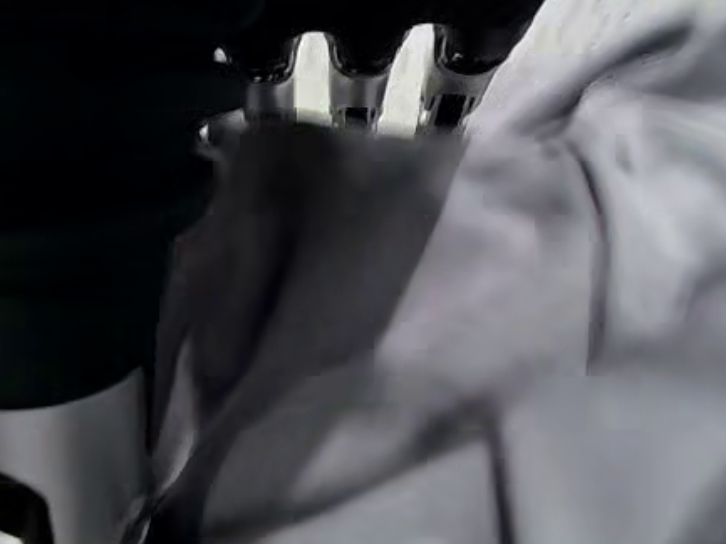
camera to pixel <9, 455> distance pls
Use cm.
5.1 cm.
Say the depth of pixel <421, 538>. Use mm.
79 mm.
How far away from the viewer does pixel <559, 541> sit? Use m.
0.081 m.
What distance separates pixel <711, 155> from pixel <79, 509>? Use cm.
14.5 cm.
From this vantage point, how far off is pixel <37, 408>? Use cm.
5.0 cm.
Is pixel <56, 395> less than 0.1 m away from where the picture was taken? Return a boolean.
True
